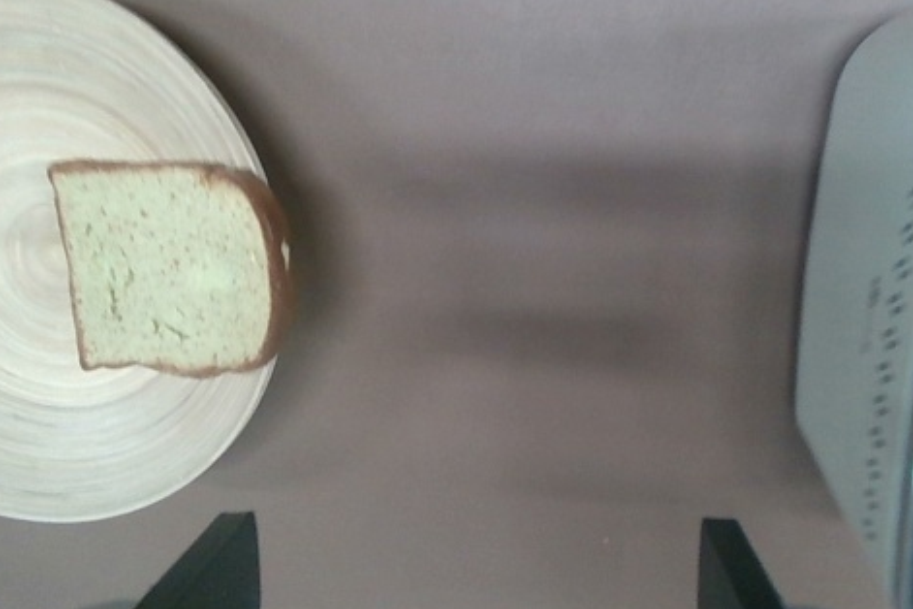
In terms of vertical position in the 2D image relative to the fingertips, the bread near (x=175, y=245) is further up.
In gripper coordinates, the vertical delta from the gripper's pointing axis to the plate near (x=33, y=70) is 5.4 inches up.
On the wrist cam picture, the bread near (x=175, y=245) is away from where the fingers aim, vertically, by 1.6 inches up.
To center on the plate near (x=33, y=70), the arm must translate left.
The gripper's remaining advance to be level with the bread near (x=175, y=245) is 10.2 inches.
